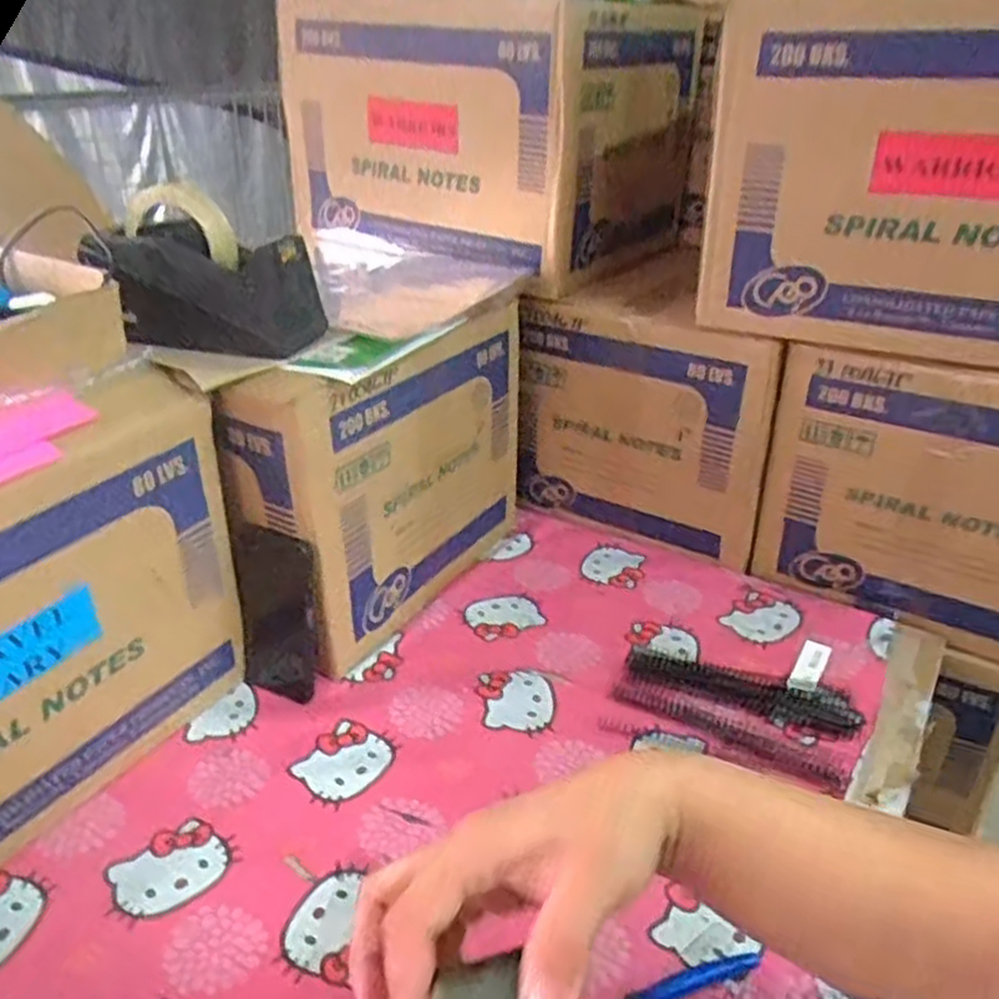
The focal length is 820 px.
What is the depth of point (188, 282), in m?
0.684
